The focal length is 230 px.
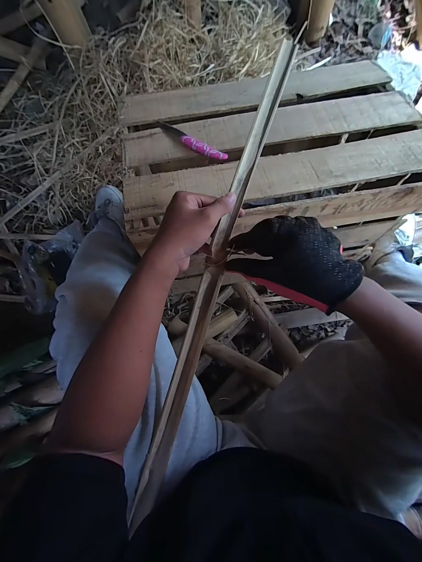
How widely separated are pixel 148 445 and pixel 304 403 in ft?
0.883

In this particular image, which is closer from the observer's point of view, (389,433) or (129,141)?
(389,433)

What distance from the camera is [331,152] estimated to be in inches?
16.76

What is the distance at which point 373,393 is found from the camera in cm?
33.5

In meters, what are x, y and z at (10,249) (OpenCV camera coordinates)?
(-0.705, -0.109, 0.805)

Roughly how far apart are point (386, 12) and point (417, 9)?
12.4cm

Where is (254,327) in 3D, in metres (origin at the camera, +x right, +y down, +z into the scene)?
(0.145, 0.153, 0.756)

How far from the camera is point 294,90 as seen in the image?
48.7cm

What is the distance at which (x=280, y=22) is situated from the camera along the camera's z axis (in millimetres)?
921

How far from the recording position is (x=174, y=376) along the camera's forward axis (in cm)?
32.1

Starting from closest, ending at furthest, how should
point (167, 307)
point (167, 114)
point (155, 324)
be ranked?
point (155, 324) < point (167, 114) < point (167, 307)

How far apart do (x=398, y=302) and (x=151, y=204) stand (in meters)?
0.377

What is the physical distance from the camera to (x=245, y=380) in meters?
0.640

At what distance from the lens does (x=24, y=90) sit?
95.5cm

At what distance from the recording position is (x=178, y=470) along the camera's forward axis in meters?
0.339

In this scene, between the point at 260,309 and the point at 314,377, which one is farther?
the point at 260,309

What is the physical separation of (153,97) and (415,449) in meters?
0.771

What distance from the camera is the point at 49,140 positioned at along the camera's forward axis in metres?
0.860

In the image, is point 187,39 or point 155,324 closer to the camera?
point 155,324

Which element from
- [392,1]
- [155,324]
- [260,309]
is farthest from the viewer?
[392,1]

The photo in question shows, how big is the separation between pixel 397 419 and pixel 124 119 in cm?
70.3

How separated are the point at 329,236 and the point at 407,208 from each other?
0.337 m

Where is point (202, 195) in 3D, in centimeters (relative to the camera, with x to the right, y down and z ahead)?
(-1.2, -11.2, 30.1)
